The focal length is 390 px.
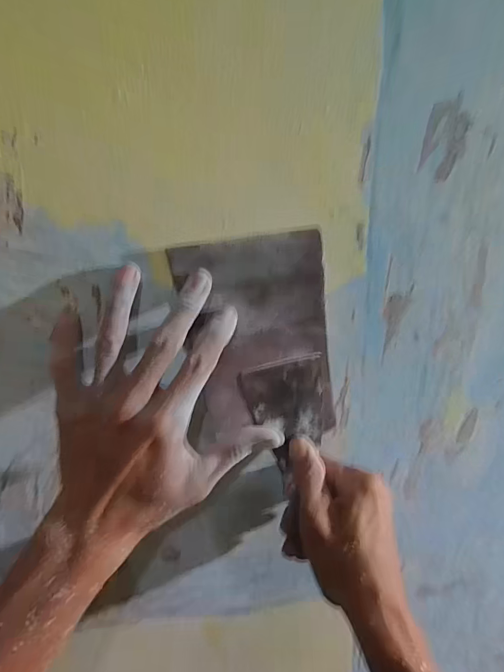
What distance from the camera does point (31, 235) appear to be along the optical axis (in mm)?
238

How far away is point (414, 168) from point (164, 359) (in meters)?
0.203

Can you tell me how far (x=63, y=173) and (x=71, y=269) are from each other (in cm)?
5.7

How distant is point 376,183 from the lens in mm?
253

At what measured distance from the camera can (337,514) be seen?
27.3 centimetres

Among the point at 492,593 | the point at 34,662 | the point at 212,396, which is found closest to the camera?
the point at 34,662

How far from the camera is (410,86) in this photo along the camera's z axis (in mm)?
234

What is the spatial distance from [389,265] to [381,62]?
0.122 meters

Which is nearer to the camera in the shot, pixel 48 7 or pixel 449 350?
pixel 449 350

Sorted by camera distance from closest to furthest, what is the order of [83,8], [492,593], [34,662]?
[34,662], [492,593], [83,8]

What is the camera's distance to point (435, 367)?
31.4 centimetres

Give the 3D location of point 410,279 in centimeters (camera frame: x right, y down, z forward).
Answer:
(11.5, -4.1, 28.3)

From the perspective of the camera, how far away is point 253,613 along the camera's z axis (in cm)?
40.1

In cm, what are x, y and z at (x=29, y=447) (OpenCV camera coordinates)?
(-16.7, 8.4, 29.1)

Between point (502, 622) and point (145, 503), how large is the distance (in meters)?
0.499

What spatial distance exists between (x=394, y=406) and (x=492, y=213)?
0.528ft

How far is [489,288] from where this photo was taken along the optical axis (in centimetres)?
29.5

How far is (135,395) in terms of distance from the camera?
0.773 ft

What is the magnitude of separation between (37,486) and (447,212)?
14.36 inches

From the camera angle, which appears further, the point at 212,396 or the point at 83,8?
the point at 83,8

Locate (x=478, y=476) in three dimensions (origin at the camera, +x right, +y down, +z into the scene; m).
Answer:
(0.214, 0.133, 0.367)

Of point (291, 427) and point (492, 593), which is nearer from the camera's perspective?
point (291, 427)

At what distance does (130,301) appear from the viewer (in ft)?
0.807
